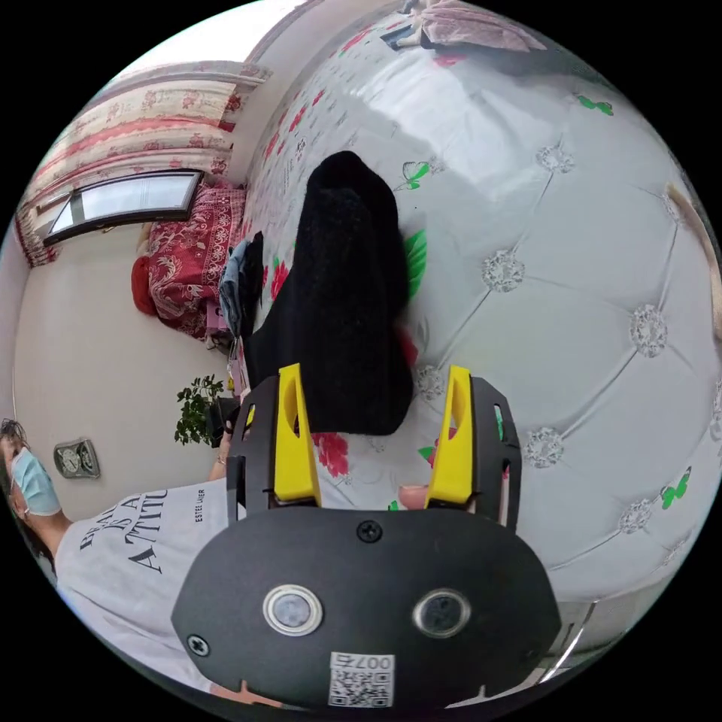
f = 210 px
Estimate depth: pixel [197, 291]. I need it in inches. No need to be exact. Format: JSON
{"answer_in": 41}
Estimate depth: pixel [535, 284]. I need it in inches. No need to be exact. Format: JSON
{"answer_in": 5}
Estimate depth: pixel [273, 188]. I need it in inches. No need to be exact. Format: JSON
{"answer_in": 25}
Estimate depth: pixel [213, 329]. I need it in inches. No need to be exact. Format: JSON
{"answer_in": 49}
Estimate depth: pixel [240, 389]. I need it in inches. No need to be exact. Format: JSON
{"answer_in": 51}
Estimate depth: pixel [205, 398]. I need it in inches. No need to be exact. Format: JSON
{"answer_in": 45}
